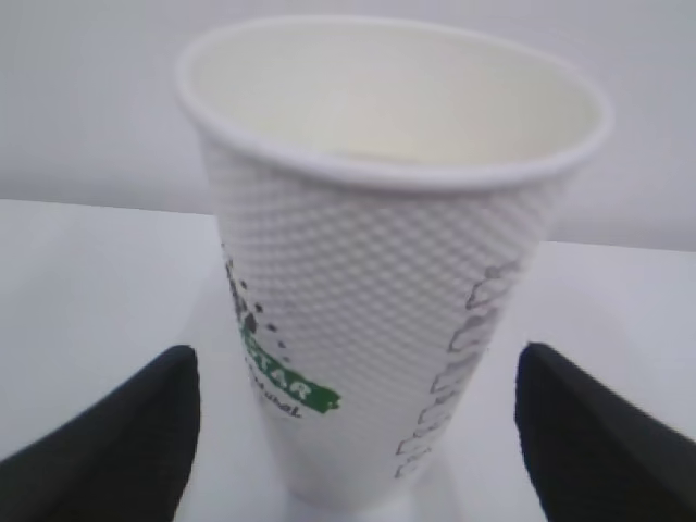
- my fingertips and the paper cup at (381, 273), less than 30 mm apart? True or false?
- false
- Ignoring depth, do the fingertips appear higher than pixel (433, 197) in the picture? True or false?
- false
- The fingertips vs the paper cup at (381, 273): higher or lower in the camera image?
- lower
